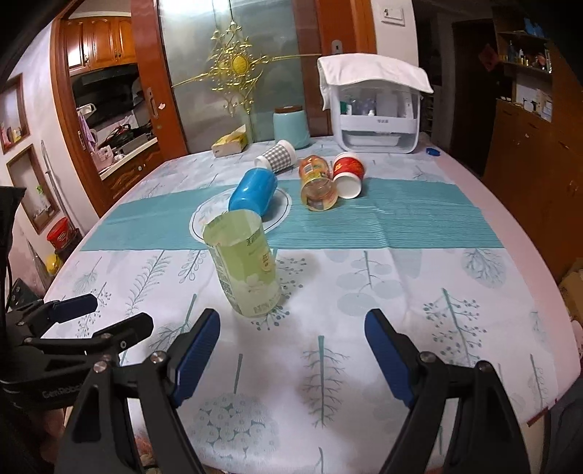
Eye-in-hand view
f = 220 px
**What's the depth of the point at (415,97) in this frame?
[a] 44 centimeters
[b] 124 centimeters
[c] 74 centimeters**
[a]

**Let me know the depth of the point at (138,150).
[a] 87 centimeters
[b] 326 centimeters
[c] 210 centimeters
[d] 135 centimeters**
[d]

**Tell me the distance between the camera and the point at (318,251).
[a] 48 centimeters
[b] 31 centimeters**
[b]

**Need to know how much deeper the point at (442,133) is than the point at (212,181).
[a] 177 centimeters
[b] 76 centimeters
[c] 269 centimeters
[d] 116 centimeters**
[a]

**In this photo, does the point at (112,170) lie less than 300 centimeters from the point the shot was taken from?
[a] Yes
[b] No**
[a]

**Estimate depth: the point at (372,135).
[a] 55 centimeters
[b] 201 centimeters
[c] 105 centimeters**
[a]

